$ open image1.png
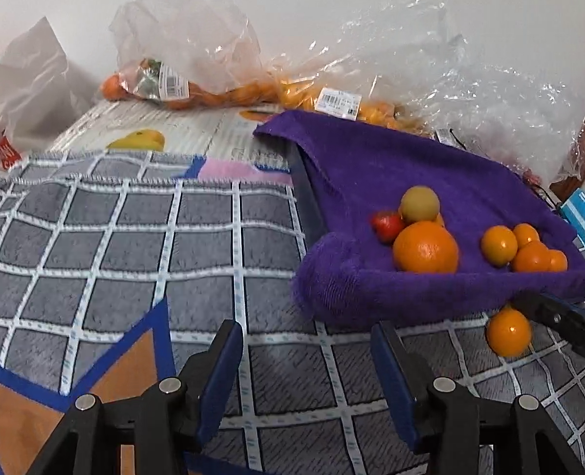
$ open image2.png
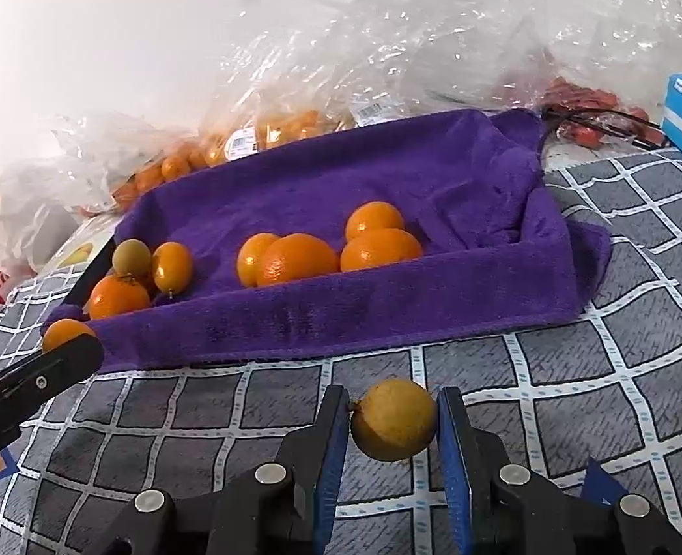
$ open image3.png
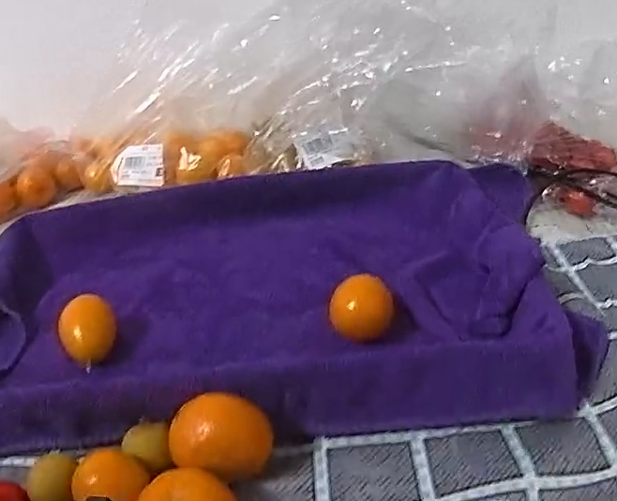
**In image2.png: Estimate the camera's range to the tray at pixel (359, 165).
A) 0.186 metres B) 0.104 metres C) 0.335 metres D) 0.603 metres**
C)

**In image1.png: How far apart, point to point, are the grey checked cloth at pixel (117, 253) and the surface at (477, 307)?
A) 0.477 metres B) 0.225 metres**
B)

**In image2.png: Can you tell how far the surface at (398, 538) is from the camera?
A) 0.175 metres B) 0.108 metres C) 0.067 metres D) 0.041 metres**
B)

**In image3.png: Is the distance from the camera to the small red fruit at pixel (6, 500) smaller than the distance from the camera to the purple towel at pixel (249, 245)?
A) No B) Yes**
B)

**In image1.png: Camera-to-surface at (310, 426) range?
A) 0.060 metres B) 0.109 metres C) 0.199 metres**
B)

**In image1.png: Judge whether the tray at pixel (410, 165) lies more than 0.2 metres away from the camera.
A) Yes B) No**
A)

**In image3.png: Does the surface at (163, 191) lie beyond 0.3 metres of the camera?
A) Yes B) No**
A)

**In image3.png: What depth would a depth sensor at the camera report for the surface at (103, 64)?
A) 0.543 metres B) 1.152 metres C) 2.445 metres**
A)

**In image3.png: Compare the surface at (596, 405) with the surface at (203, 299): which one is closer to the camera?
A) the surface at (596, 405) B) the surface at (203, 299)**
A)

